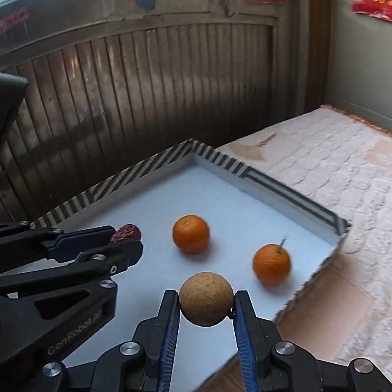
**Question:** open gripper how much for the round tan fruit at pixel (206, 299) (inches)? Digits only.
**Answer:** 1.0

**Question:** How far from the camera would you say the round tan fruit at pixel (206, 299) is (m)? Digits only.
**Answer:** 0.109

